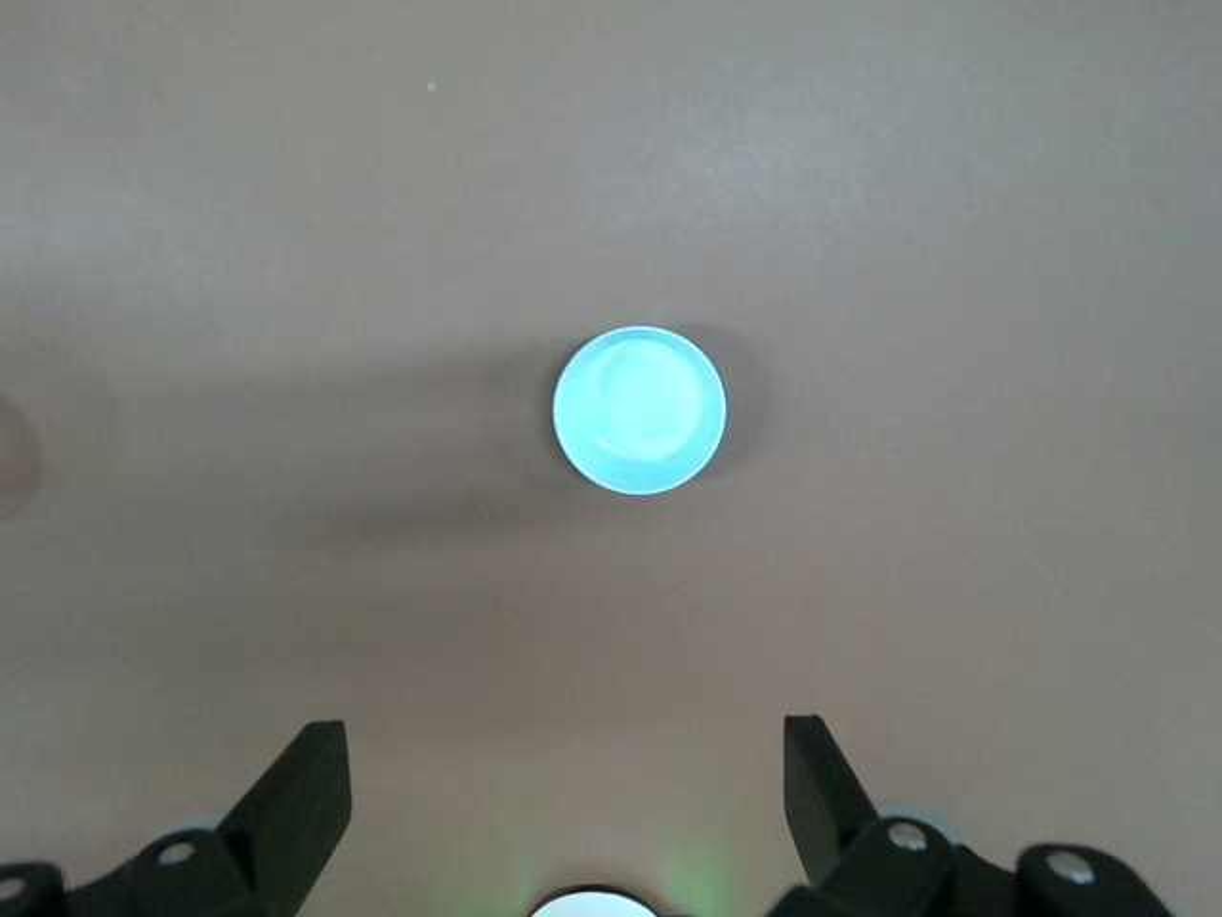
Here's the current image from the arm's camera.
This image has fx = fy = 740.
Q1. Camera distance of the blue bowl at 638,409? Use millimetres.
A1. It's about 549 millimetres away.

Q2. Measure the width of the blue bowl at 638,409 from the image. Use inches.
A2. 4.7 inches

